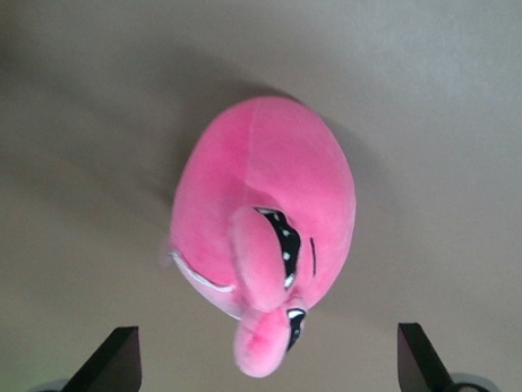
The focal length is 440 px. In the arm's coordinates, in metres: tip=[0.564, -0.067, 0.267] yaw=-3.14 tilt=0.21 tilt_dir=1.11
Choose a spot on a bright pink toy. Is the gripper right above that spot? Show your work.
Bright pink toy: pixel (264, 210)
Where the gripper would land: (299, 198)
Error right in the image ≈ -0.019 m
Error up in the image ≈ 0.003 m
Image right, in the arm's axes = (cos(yaw), sin(yaw)) = (cos(-3.14), sin(-3.14)) = (-1.000, -0.002)
Image up, in the arm's axes = (-sin(yaw), cos(yaw)) = (0.002, -1.000)
Move = error right * image right + error up * image up = -0.019 * (-1.000, -0.002) + 0.003 * (0.002, -1.000) = (0.019, -0.003) m
Goal = tip + move = (0.564, -0.067) + (0.019, -0.003) = (0.583, -0.070) m
Distance to move = sqrt(0.019^2 + (-0.003)^2) = 0.019 m
Lined up (within 0.02 m)? 0.019 < 0.02, so yes
